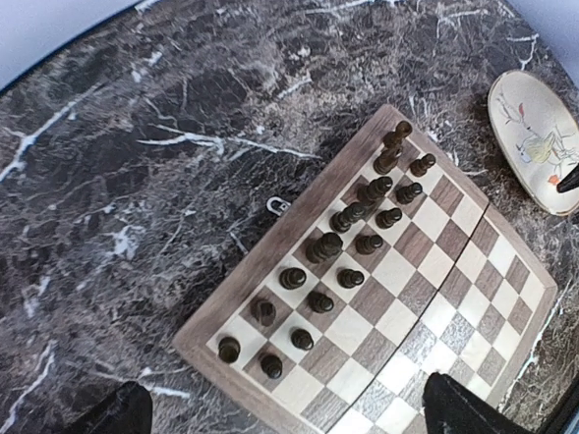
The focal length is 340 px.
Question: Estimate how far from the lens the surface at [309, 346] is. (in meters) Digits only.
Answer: 0.224

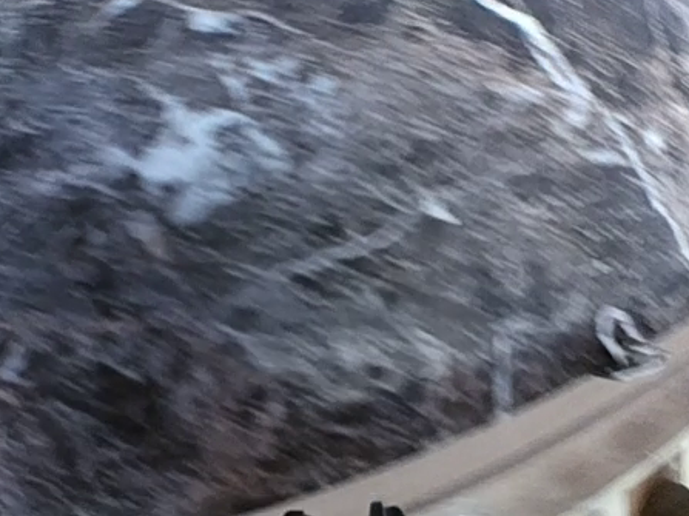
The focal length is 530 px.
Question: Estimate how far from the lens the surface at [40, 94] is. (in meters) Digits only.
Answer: 0.104

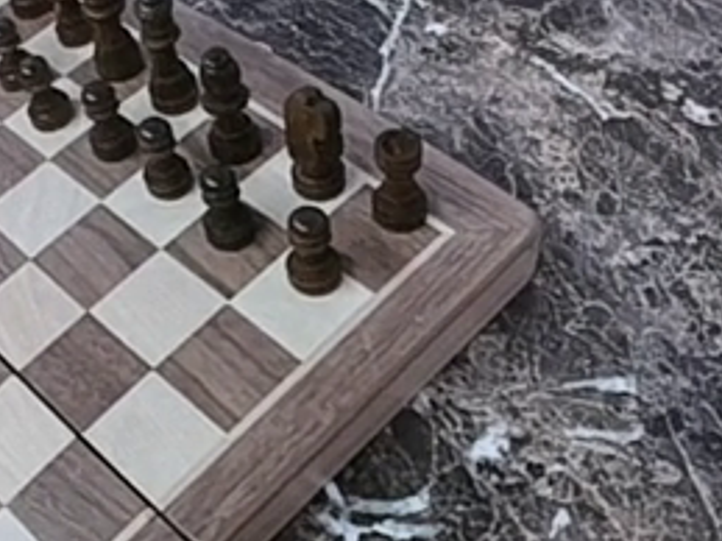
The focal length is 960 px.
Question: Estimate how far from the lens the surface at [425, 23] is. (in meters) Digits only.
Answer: 0.383

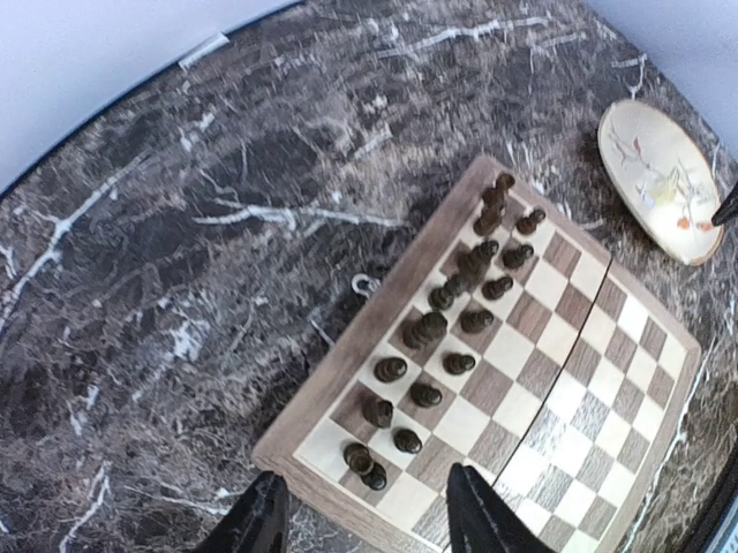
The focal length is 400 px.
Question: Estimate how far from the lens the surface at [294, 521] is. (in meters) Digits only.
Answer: 0.238

